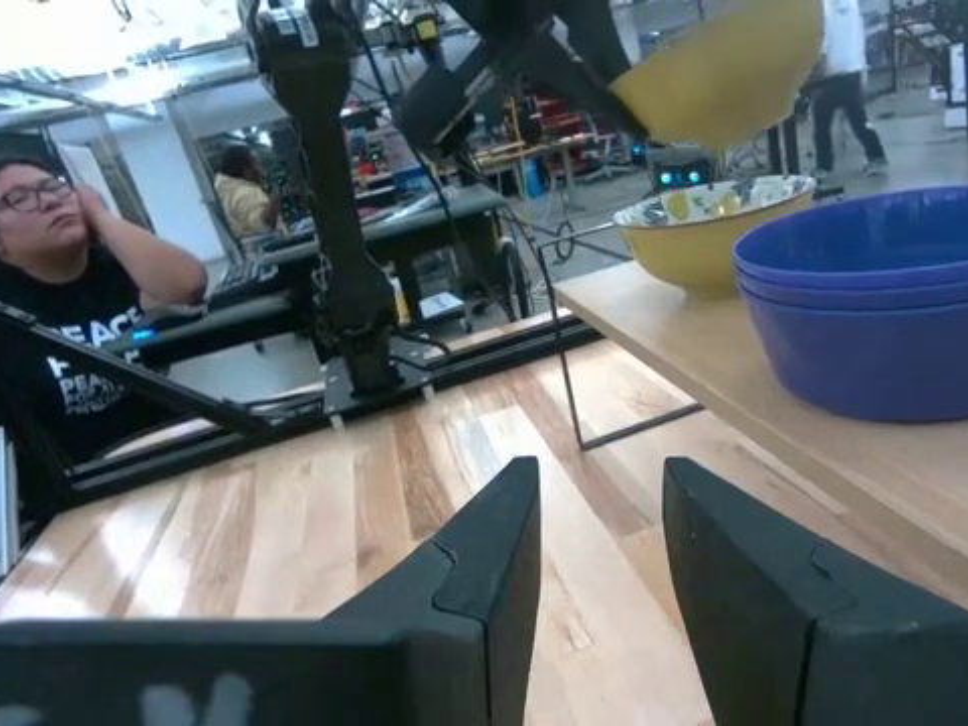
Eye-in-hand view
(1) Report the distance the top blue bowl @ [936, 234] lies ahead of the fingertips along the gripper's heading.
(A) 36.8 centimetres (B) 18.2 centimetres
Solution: B
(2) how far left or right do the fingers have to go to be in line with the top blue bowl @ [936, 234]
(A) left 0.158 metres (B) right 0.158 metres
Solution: B
